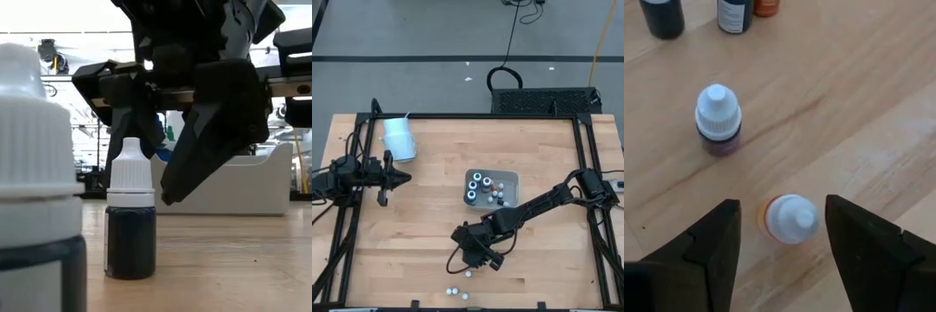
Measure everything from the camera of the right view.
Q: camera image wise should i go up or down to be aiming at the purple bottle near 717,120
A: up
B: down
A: A
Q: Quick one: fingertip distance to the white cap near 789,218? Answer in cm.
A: 2.0 centimeters
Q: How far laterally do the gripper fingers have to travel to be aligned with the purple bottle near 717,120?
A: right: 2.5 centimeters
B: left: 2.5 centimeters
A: B
